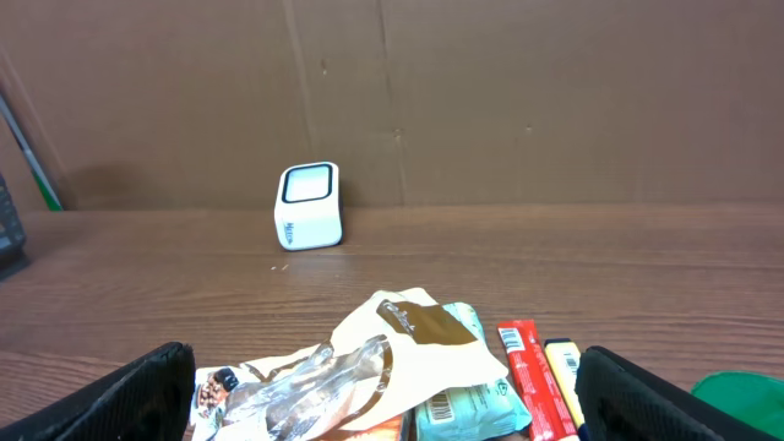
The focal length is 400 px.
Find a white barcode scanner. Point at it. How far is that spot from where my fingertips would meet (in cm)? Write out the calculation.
Where the fingertips would meet: pixel (387, 364), depth: about 9.5 cm
White barcode scanner: pixel (308, 205), depth: about 54.8 cm
Ahead = object depth - fingertip depth = 54.8 - 9.5 = 45.3 cm
Right of the fingertips: about -11.0 cm
Down from the fingertips: about -5.4 cm
Straight-line distance = sqrt(ahead^2 + right^2 + down^2) = sqrt(45.3^2 + (-11.0)^2 + (-5.4)^2) = 46.9 cm
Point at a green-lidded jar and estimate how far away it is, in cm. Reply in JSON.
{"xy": [747, 398], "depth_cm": 18.4}
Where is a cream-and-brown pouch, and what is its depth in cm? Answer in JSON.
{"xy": [422, 330], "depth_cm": 29.7}
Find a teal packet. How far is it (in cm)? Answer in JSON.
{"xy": [472, 404], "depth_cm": 26.7}
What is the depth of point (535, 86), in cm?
53.2
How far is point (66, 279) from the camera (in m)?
0.57
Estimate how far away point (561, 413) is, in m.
0.27
